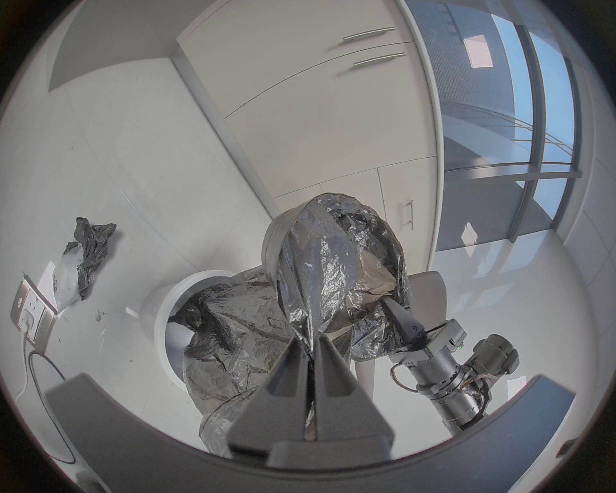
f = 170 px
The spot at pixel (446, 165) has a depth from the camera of 89 centimeters.
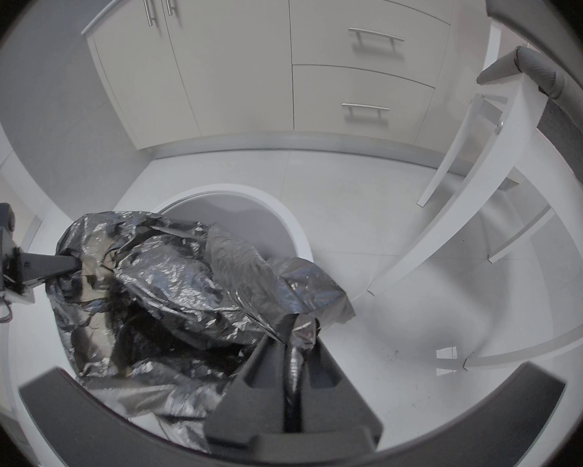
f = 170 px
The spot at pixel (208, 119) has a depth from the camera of 52 centimeters.
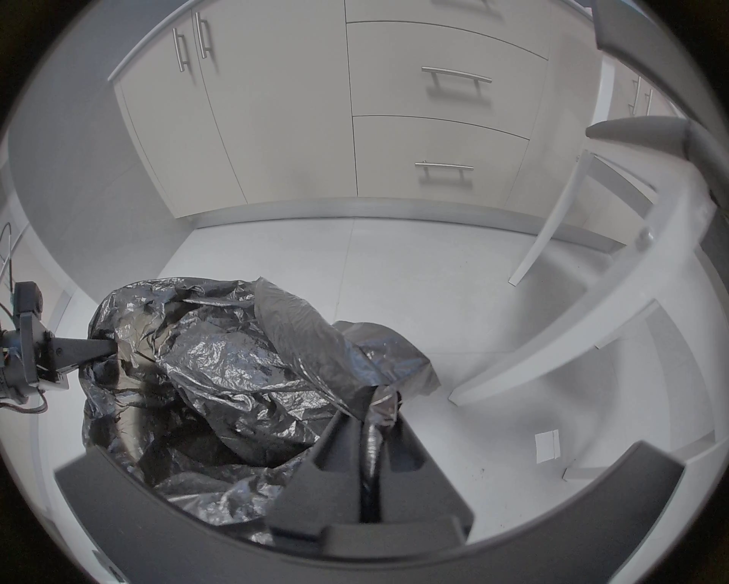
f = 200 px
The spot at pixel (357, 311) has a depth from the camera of 45 centimeters.
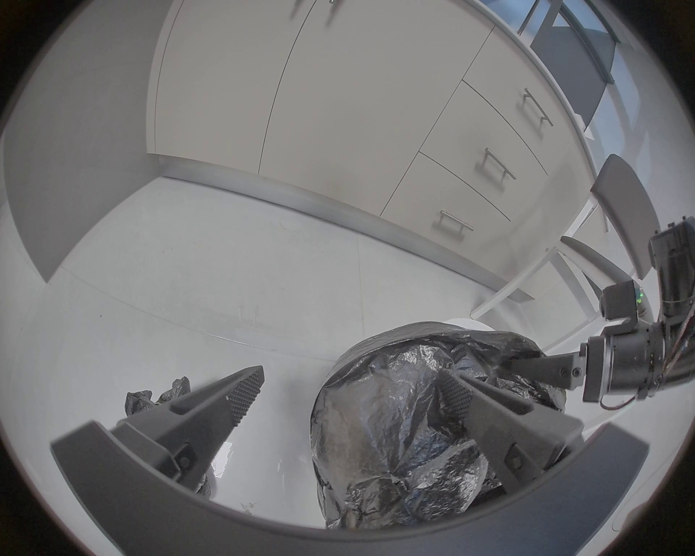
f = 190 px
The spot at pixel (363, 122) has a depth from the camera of 36 centimeters.
